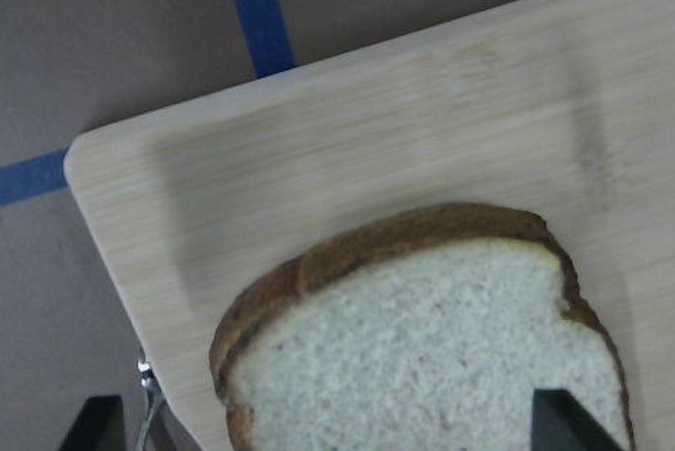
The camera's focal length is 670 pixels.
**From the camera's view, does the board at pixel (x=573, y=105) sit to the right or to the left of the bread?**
right

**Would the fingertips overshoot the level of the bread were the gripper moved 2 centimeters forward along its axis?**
yes

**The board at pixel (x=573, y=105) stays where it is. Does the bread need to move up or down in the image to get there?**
up

